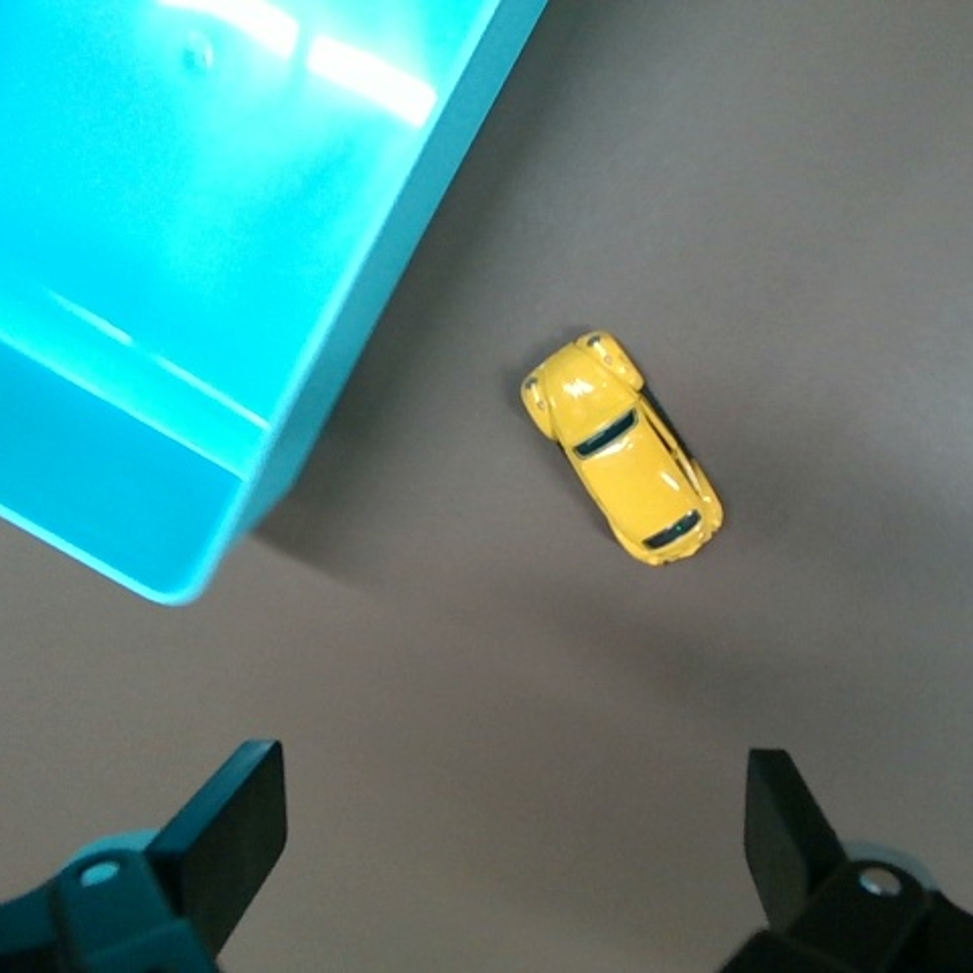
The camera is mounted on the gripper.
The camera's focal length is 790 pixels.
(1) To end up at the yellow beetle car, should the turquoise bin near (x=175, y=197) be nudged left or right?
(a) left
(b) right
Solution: b
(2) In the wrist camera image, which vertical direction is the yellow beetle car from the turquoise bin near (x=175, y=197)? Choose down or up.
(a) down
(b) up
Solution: a
